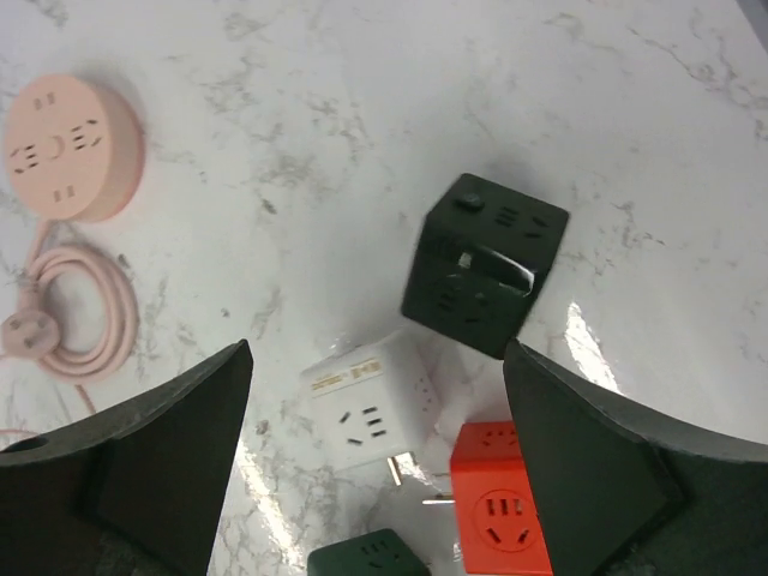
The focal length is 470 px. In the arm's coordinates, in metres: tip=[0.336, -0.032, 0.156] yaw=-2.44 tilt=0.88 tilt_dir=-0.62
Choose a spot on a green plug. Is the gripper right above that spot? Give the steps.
Green plug: at (379, 552)
Going straight down, the gripper lands at: (429, 327)
Gap right in the image ≈ -0.035 m
Gap up in the image ≈ -0.134 m
Image right, in the arm's axes = (cos(yaw), sin(yaw)) = (cos(-2.44), sin(-2.44)) = (-0.764, -0.645)
Image up, in the arm's axes = (-sin(yaw), cos(yaw)) = (0.645, -0.764)
Move = gap right × image right + gap up × image up = -0.035 × (-0.764, -0.645) + (-0.134) × (0.645, -0.764) = (-0.060, 0.125) m
Target = tip + move = (0.336, -0.032) + (-0.060, 0.125) = (0.276, 0.093) m
Length of the move = √((-0.060)² + 0.125²) = 0.139 m
Lined up (within 0.02 m)? 0.139 ≥ 0.02, so no
